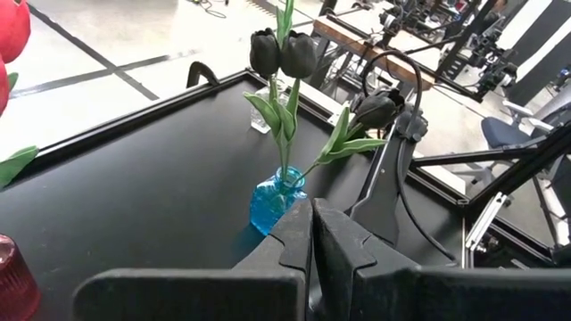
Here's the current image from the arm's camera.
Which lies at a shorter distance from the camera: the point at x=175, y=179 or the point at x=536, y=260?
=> point at x=175, y=179
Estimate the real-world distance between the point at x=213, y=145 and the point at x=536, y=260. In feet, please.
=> 2.7
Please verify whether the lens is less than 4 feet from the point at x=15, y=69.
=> no
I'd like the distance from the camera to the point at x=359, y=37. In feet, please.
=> 5.7
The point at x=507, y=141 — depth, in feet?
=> 7.0
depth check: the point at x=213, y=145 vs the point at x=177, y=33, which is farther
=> point at x=177, y=33
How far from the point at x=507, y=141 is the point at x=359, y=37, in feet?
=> 4.6
